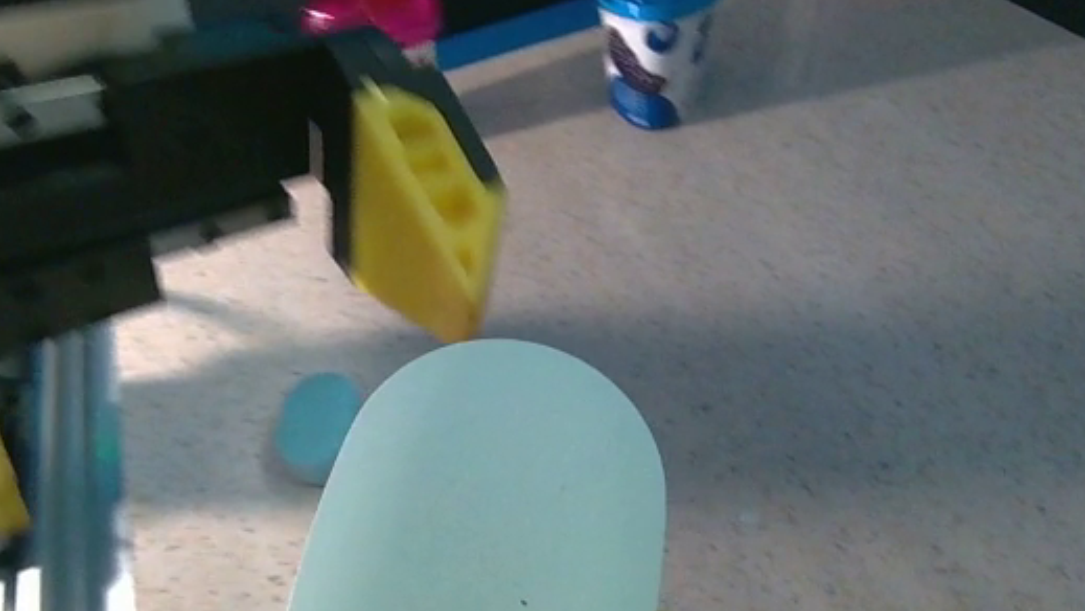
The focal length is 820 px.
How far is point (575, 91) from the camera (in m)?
0.63
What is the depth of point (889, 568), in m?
0.35
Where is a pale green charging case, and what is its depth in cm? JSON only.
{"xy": [479, 591], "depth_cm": 8.8}
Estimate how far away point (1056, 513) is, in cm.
35.0
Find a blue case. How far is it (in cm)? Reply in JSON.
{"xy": [318, 421], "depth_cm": 41.3}
